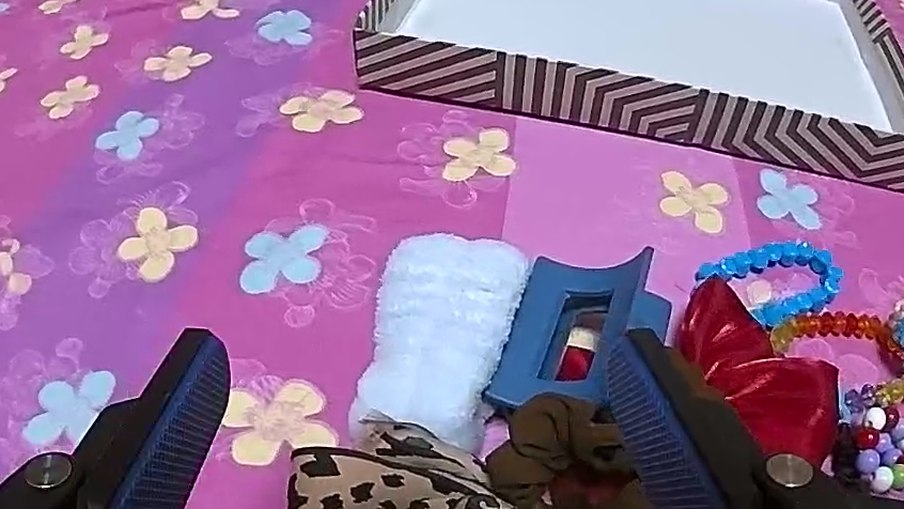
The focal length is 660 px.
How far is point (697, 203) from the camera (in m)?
0.289
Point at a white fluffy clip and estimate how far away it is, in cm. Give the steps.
Pixel: (450, 295)
Edges: (375, 326), (499, 355)
Size in pixels = √((499 - 375)² + (355 - 326)²) = 127 px
Actual size ≈ 4.2 cm
Distance = focal length · actual size / size in pixels = 660 · 4.2 / 127 = 21.8 cm
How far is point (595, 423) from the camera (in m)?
0.170
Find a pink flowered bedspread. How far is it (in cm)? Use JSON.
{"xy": [118, 140], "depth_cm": 33.4}
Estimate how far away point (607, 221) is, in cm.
28.4
